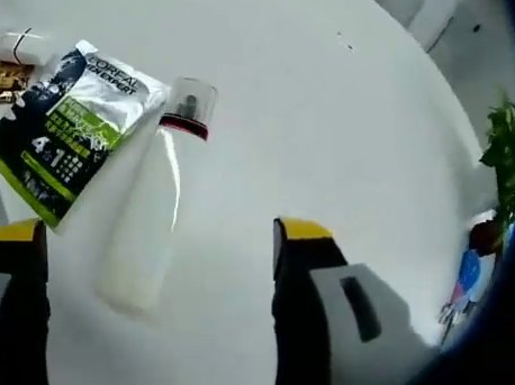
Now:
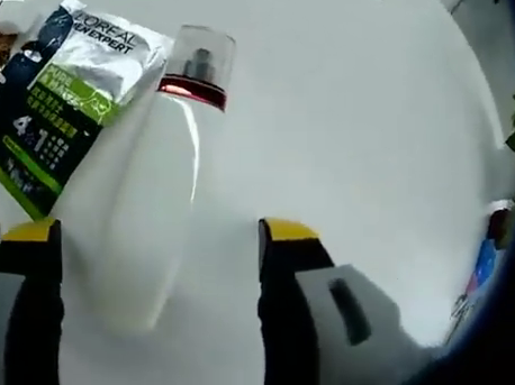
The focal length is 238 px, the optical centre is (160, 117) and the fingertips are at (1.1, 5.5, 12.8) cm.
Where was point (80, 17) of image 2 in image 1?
[92, 59]
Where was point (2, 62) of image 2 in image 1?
[21, 88]
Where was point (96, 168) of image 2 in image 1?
[105, 184]
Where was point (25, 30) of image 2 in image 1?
[43, 64]
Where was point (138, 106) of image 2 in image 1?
[140, 136]
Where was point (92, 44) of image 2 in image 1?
[103, 84]
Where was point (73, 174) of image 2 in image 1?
[85, 187]
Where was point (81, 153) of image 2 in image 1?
[93, 170]
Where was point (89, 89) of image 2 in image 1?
[100, 120]
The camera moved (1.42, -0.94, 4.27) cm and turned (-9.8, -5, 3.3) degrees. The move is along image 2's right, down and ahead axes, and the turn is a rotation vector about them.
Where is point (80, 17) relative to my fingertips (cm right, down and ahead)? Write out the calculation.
Same point in image 1: (92, 59)
Lens distortion: too large to triangulate
Estimated depth ≈ 18.1 cm
Right of the camera ≈ -6.8 cm
Down from the camera ≈ -8.5 cm
Offset = (right, down, depth) - fingertips = (-6.8, -8.5, 18.1) - (1.1, 5.5, 12.8) = (-7.9, -14.0, 5.3) cm
Between the fingers? no
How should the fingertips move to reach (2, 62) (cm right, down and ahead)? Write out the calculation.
Same point in image 1: (21, 88)
Lens distortion: too large to triangulate
Estimated depth ≈ 17.4 cm
Right of the camera ≈ -14.1 cm
Down from the camera ≈ -4.9 cm
Offset = (right, down, depth) - fingertips = (-14.1, -4.9, 17.4) - (1.1, 5.5, 12.8) = (-15.2, -10.4, 4.6) cm
Between the fingers? no
